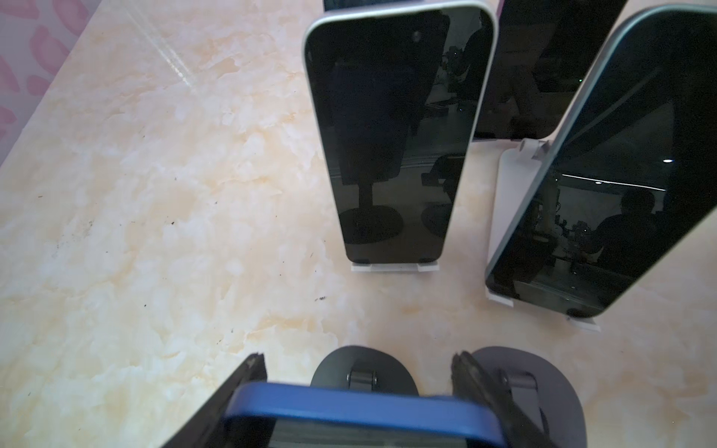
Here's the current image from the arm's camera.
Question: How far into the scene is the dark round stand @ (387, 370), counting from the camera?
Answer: 185 millimeters

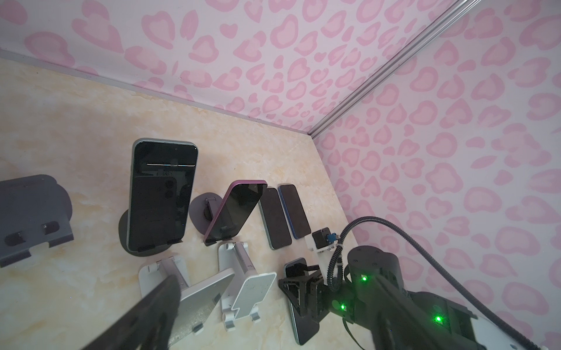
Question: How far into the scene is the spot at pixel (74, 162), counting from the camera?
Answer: 301 millimeters

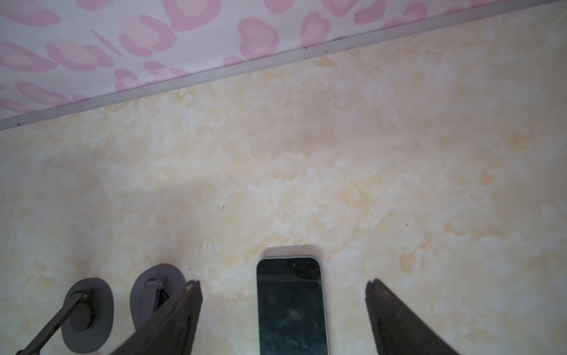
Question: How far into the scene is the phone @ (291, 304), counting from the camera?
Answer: 206 millimeters

